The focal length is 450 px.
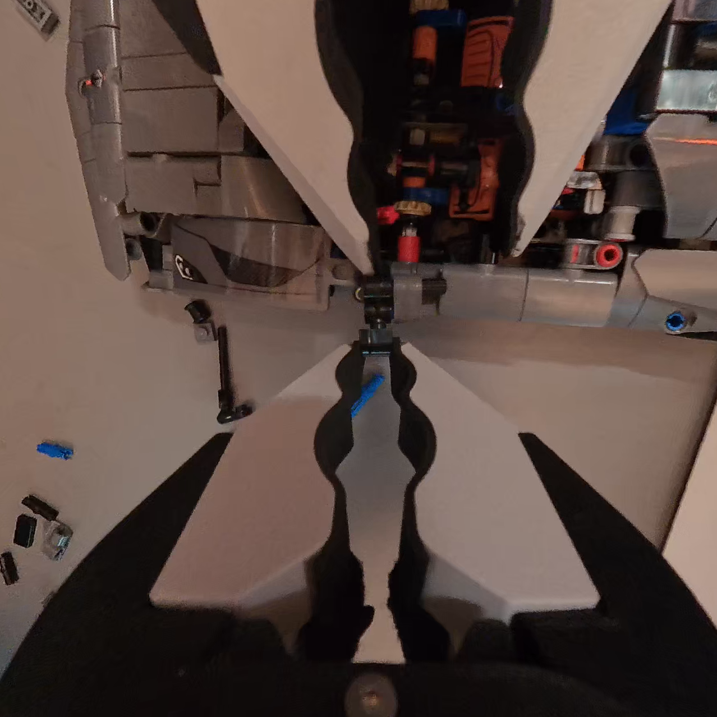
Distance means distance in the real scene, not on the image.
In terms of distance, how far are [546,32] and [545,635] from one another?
0.094 metres

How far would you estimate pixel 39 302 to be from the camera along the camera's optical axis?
8.16 inches

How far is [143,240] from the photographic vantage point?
0.162 metres

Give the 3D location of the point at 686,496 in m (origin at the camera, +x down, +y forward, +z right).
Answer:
(0.057, 0.175, 0.135)

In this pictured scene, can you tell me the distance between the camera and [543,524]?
0.072m

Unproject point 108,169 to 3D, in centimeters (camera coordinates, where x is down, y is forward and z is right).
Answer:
(-5.6, 14.5, -7.5)

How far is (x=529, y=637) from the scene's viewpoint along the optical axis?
0.057 meters

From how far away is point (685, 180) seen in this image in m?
0.100

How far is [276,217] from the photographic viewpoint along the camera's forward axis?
132 millimetres

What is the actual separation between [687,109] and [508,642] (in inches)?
4.34

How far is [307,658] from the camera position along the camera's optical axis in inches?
8.28

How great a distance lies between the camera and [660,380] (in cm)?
17.3

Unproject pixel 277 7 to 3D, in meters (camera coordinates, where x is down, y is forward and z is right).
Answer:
(-0.055, 0.077, -0.012)

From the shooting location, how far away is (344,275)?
0.452ft

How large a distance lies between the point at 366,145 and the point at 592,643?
129 millimetres

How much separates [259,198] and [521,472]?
3.94 inches
